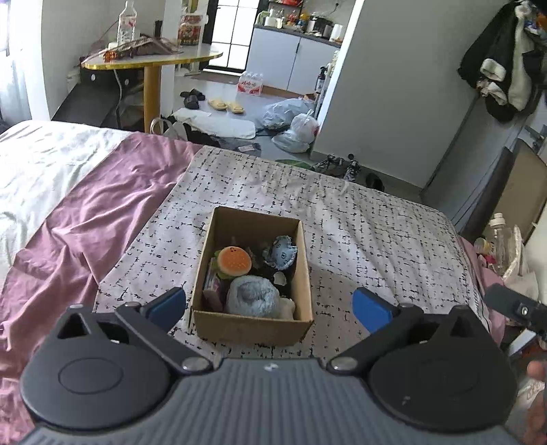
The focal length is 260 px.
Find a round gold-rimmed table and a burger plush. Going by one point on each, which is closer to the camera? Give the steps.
Round gold-rimmed table: at (150, 60), depth: about 58.0 cm
Burger plush: at (234, 262), depth: about 36.7 cm
Depths: 36.7 < 58.0
Closer to the camera: burger plush
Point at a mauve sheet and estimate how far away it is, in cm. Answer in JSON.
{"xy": [85, 223], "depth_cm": 43.4}
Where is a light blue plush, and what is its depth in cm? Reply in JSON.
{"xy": [284, 255], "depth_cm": 41.4}
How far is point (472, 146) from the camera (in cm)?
114.4
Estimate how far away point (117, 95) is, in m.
0.967
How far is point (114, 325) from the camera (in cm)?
7.5
